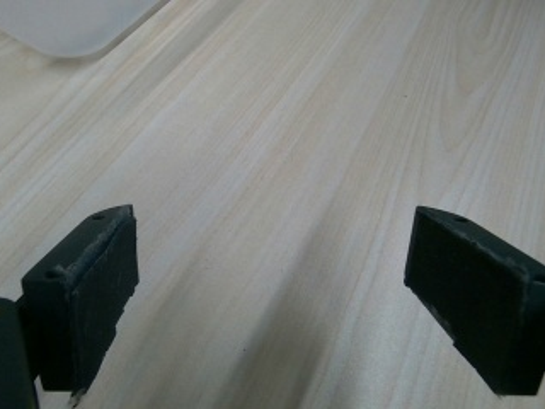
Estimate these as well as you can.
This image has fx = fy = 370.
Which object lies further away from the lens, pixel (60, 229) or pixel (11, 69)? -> pixel (11, 69)
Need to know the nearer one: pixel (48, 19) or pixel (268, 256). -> pixel (268, 256)
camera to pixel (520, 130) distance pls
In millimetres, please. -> 198
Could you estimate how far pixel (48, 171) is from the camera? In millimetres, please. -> 134
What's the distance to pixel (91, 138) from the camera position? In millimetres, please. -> 144
